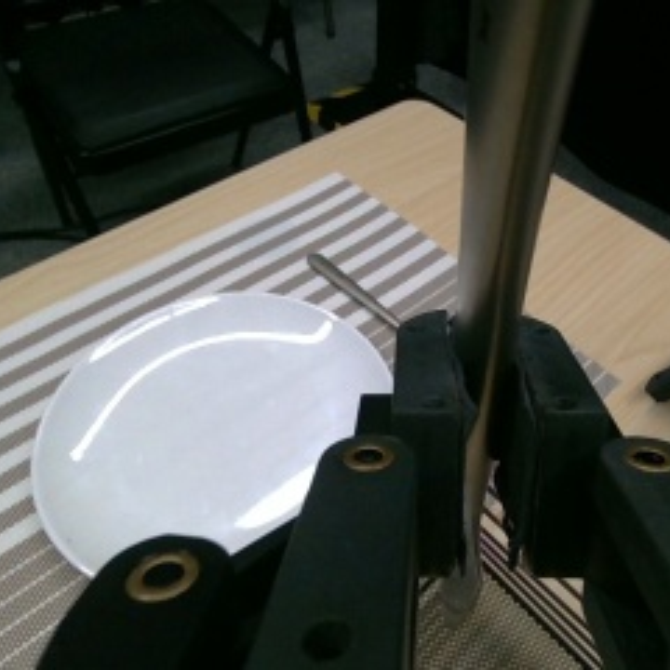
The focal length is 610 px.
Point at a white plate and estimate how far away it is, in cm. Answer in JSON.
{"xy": [199, 411], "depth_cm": 36.1}
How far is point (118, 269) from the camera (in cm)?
43.9
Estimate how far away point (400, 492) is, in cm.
6.5
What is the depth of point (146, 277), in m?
0.435
